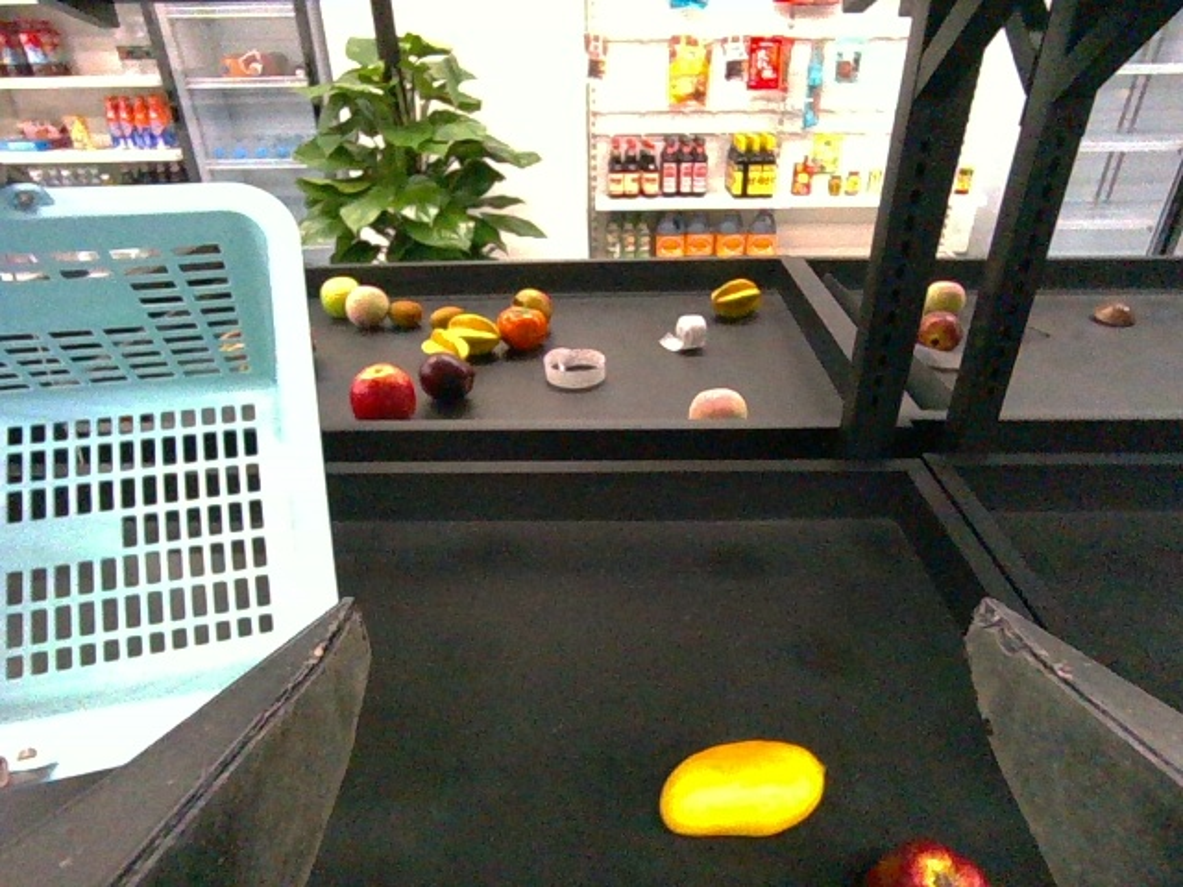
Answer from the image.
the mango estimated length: 118 mm
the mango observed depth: 525 mm
